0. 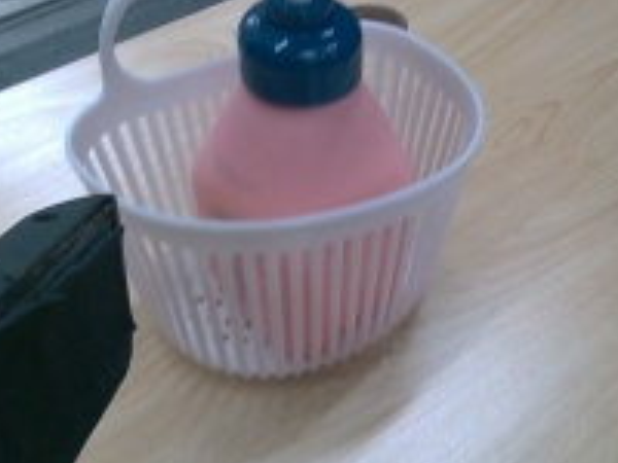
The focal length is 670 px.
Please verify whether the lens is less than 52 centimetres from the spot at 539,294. yes
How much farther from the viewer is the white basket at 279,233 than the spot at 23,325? 12.2 centimetres
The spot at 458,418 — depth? 25.5 centimetres
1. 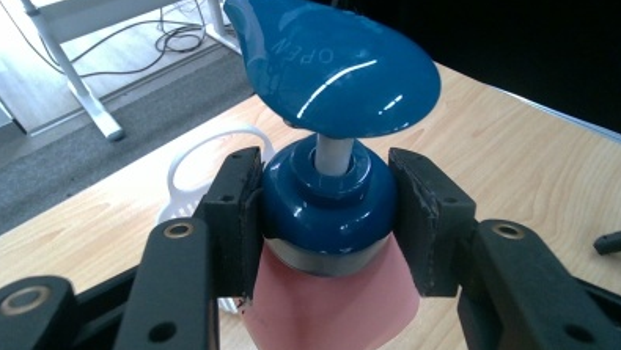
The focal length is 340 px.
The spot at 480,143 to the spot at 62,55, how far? 163.5 centimetres
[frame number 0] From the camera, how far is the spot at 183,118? 26.0 centimetres
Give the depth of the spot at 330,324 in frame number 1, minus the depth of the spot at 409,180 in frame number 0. -13.9 centimetres
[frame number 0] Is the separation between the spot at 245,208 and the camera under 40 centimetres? yes
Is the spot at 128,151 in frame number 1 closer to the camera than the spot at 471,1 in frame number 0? no
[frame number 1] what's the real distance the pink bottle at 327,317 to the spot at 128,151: 144.5 centimetres
